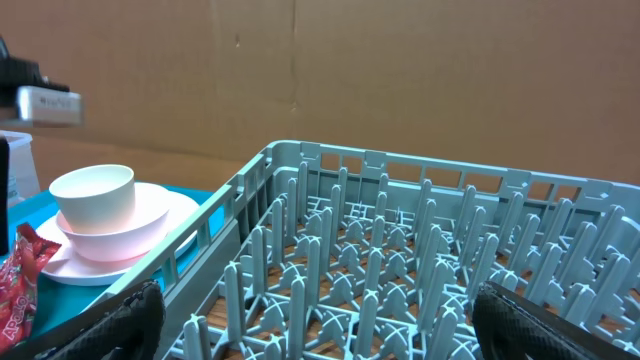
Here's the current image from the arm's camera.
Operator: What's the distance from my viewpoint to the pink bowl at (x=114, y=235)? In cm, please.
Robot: Looks like 33.0 centimeters.
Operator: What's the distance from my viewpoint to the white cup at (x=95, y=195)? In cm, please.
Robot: Looks like 31.7 centimeters.
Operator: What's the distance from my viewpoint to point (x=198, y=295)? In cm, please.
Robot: Looks like 29.3 centimeters.
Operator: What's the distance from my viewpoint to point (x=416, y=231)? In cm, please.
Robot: Looks like 42.6 centimeters.
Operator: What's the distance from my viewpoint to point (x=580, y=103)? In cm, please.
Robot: Looks like 50.2 centimeters.
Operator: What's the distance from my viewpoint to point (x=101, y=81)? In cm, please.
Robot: Looks like 65.9 centimeters.
